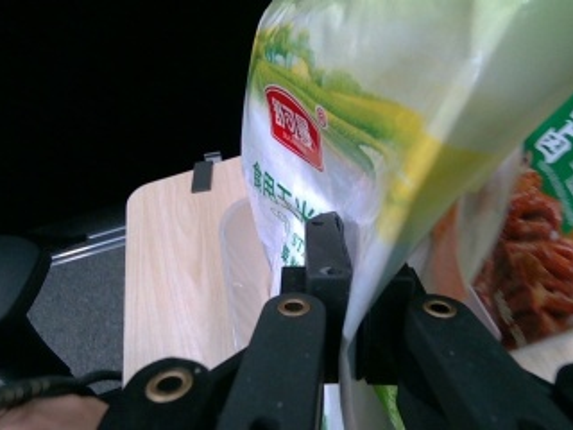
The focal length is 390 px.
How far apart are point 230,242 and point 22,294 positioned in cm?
19.1

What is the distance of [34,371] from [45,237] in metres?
0.872

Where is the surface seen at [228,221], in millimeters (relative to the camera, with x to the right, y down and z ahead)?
(-40, 4, 271)

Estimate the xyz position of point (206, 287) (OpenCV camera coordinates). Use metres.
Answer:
(-0.070, 0.064, 0.350)

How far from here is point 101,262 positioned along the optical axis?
1.205 meters

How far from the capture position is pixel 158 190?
0.434 meters

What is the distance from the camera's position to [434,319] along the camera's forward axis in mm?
65

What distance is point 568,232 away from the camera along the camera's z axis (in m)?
0.209

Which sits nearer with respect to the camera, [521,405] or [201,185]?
[521,405]

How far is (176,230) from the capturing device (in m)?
0.396

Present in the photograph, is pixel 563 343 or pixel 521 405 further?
pixel 563 343

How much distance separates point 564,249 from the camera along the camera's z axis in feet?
0.684

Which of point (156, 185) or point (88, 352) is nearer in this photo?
point (156, 185)

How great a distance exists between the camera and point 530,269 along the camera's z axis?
0.227 metres

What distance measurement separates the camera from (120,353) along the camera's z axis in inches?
40.25

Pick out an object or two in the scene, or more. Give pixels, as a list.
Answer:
- bag (346,135)

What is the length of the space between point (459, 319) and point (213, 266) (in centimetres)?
31.4

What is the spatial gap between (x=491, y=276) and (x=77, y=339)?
110.4 cm
